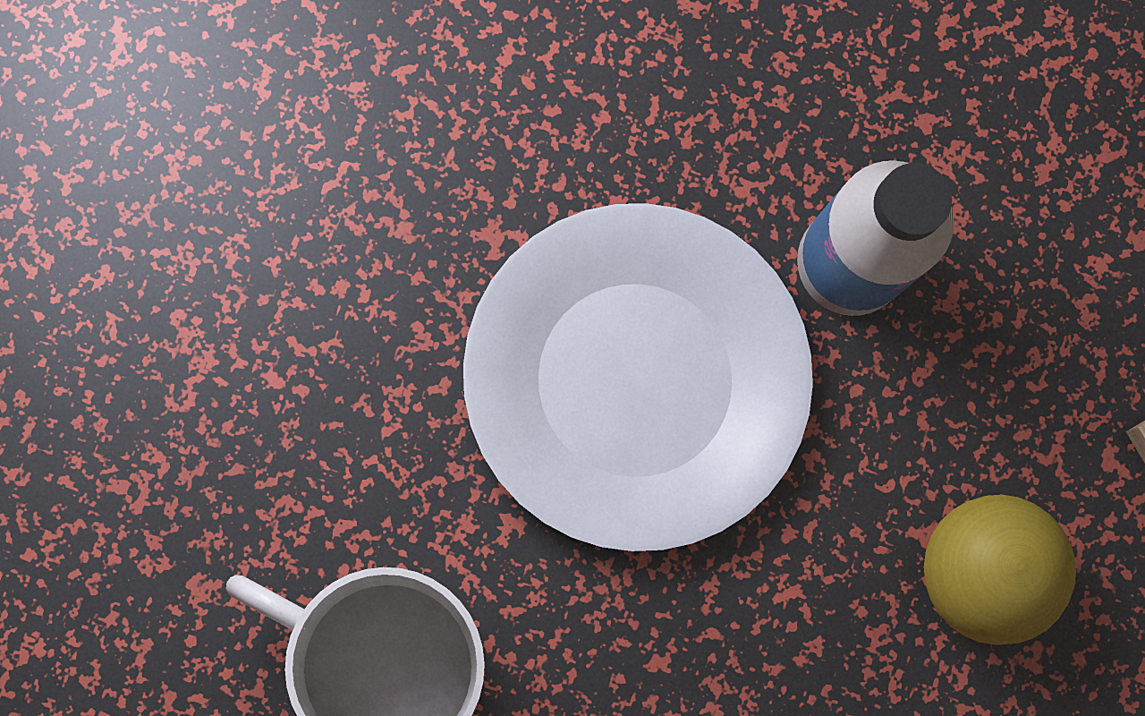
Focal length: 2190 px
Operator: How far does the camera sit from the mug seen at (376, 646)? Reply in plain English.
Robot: 98.1 centimetres or so.
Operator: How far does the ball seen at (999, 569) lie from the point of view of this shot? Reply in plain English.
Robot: It's 94.4 centimetres away.
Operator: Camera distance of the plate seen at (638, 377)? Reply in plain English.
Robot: 100.8 centimetres, roughly.
